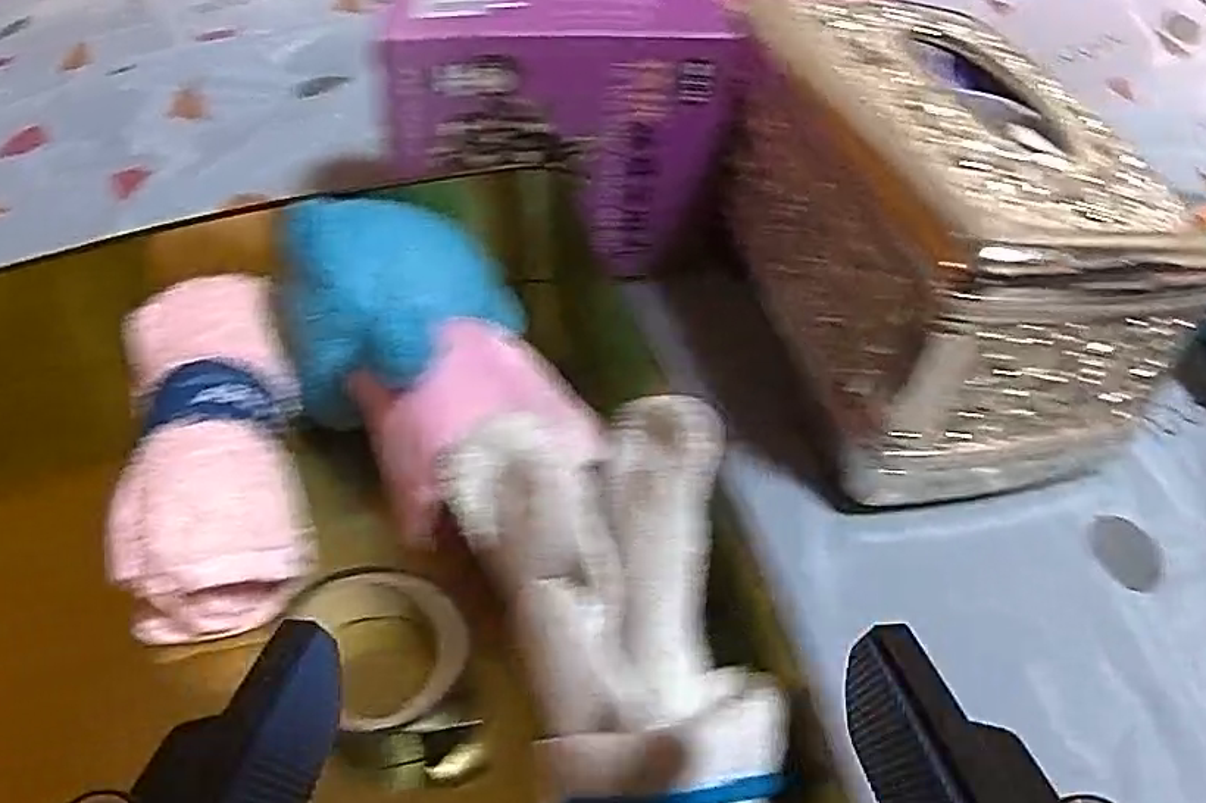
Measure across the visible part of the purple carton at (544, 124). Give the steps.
Physical size ≈ 11.6 cm
Edge pixels: (389, 124), (730, 124)
Size in the image = 730 − 389 = 341 px
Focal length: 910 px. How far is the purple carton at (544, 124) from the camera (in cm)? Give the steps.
Distance = focal length × physical size / size in the image = 910 × 11.6 / 341 = 31.0 cm
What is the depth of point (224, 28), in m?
0.50
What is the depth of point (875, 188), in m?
0.23
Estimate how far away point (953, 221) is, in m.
0.21
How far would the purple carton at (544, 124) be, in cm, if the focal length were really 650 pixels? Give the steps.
Distance = focal length × physical size / size in the image = 650 × 11.6 / 341 = 22.1 cm
